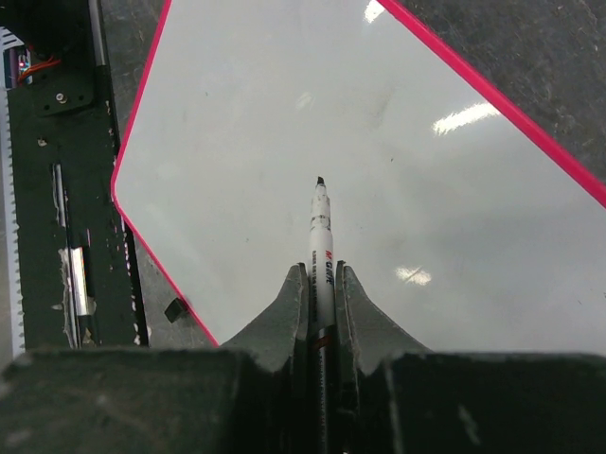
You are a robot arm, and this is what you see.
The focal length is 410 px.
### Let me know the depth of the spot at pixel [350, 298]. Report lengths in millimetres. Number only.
104

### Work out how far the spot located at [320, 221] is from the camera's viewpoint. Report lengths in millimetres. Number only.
163

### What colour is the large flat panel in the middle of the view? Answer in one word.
White

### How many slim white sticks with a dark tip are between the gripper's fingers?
Just one

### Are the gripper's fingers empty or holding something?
They are holding a slim, pen-like object with a dark tip.

